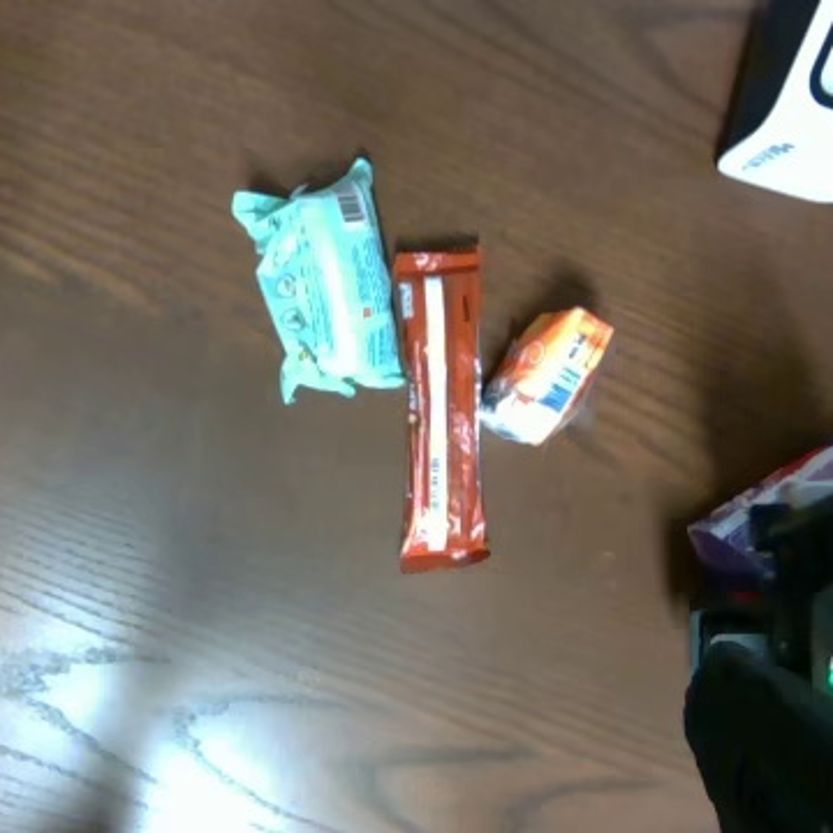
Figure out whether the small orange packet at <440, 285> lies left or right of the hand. Right.
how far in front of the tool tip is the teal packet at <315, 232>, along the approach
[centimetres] 31.6 cm.
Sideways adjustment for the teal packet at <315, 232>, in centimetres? 0.4 cm left.
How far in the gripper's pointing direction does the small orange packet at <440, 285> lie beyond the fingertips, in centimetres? 33.0 cm.
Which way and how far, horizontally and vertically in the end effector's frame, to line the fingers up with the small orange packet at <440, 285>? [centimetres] 6.4 cm right, 4.5 cm down.
